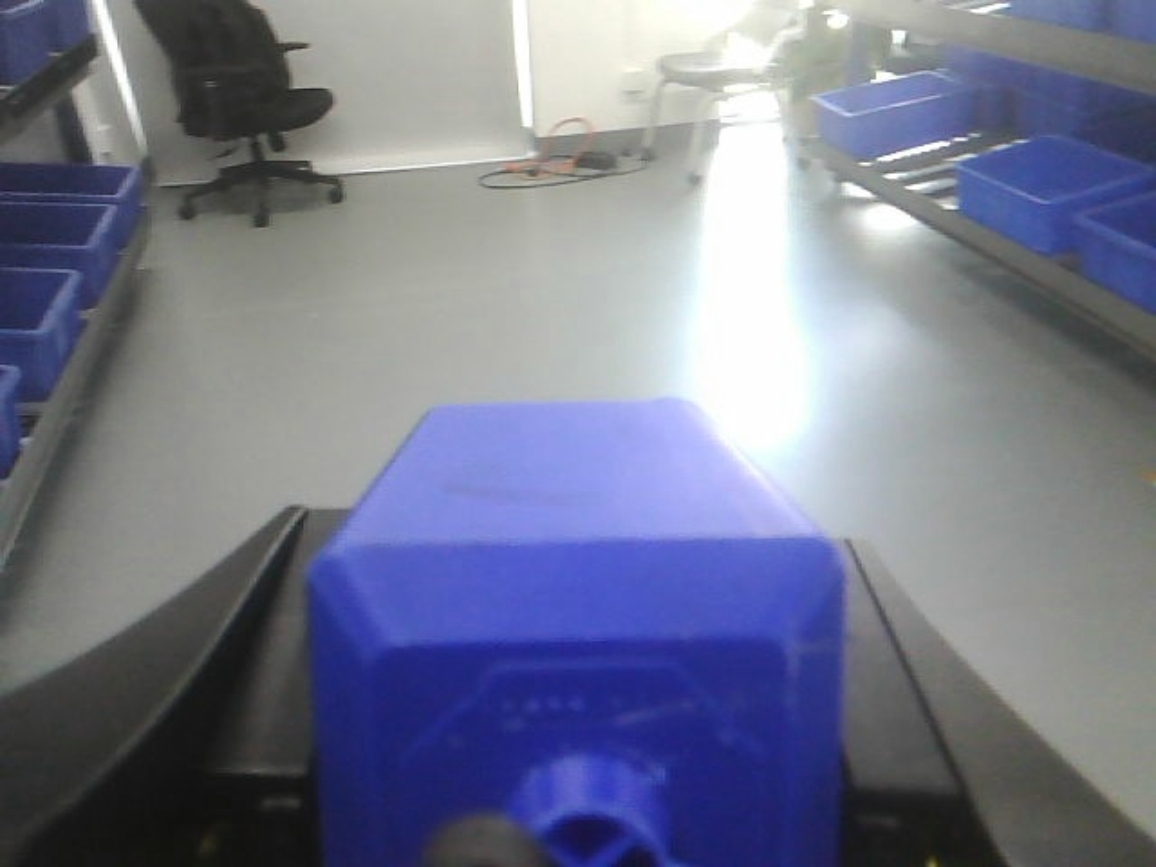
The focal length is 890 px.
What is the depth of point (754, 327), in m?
2.481
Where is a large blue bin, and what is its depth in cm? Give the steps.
Position in the image: (575, 618)
Opposite edges: (311, 633), (840, 633)
Size in pixels = 840 − 311 = 529 px
Real size ≈ 4.4 cm
Depth = focal length × real size / size in pixels = 890 × 4.4 / 529 = 7.4 cm
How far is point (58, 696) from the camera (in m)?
0.077
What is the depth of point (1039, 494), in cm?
176.7
